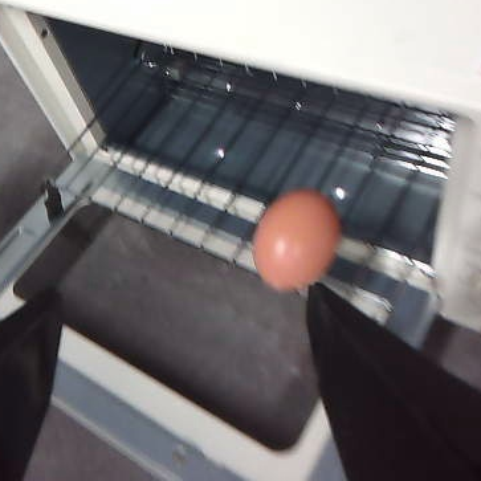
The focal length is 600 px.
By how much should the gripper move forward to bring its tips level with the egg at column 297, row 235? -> 7.6 inches
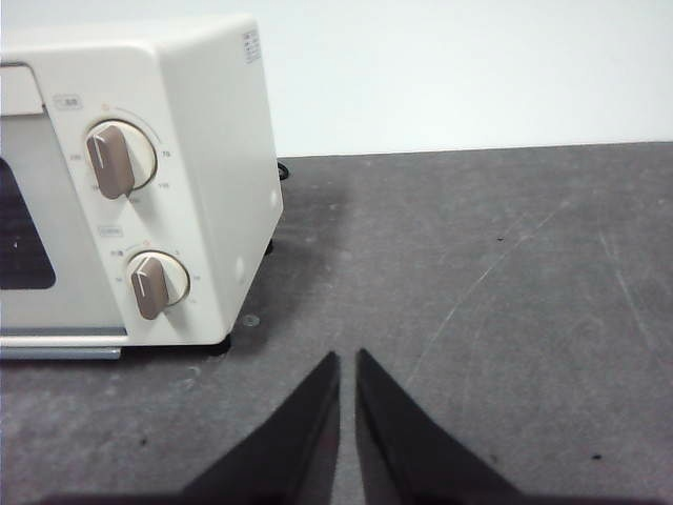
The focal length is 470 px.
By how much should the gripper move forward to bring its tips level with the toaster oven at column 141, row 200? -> 5.6 inches
